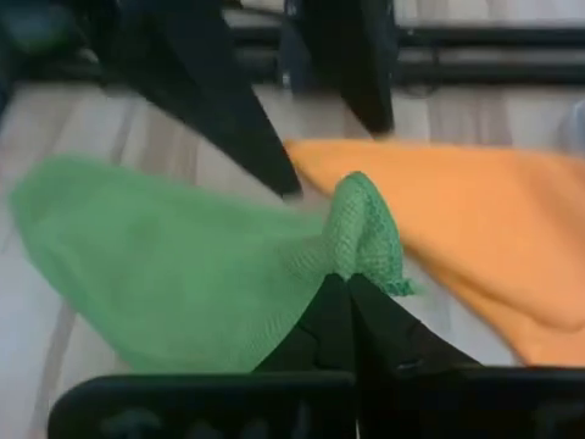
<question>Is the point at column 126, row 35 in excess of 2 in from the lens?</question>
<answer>Yes.</answer>
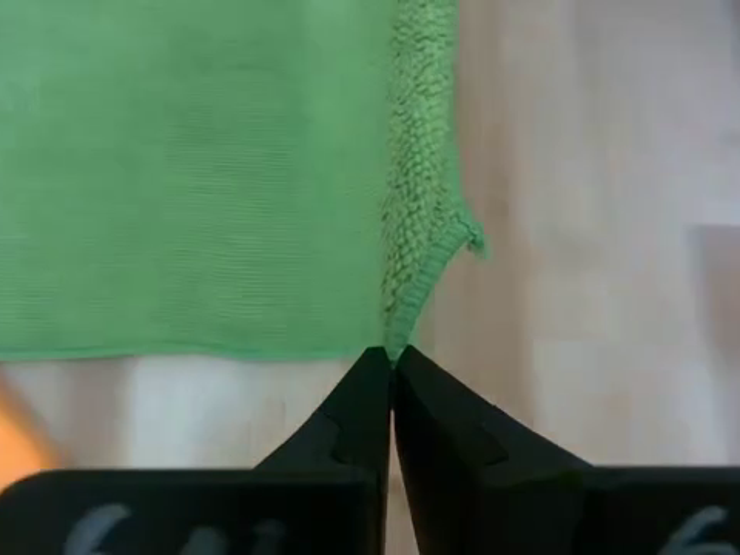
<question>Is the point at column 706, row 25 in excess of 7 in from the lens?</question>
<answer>Yes.</answer>
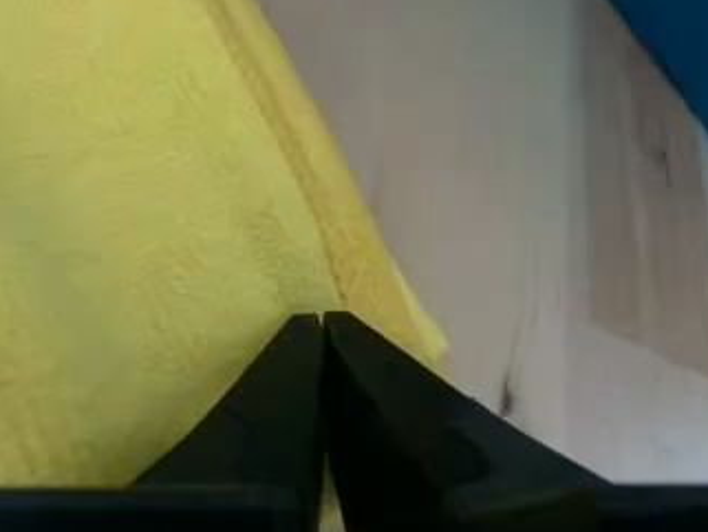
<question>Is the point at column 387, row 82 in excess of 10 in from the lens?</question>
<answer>No.</answer>
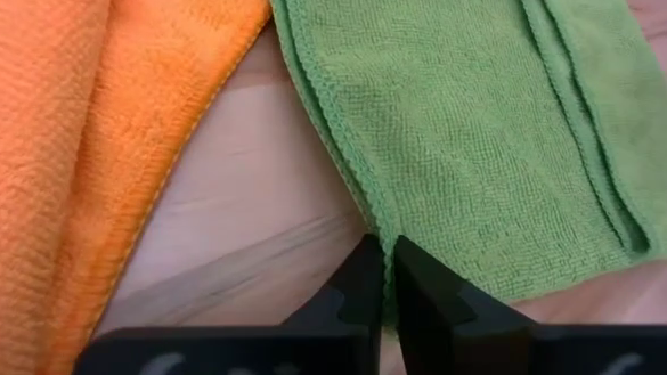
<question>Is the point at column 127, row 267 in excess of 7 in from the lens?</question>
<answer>No.</answer>
